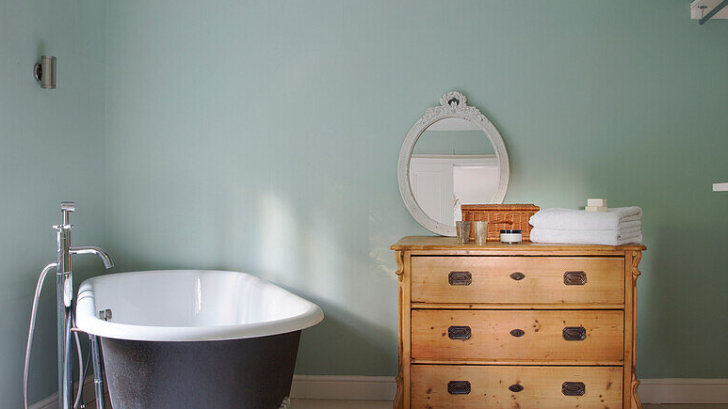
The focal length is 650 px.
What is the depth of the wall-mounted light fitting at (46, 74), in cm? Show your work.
Edges: (45, 55), (45, 89)
True size: about 15.2 cm
Size in the image = 89 - 55 = 34 px
Depth = focal length * true size / size in the image = 650 * 15.2 / 34 = 290.6 cm
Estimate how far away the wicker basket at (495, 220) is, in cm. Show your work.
Edges: (460, 208), (540, 209)
True size: about 38.5 cm
Size in the image = sqrt((540 - 460)^2 + (209 - 208)^2) = 80 px
Depth = focal length * true size / size in the image = 650 * 38.5 / 80 = 312.8 cm
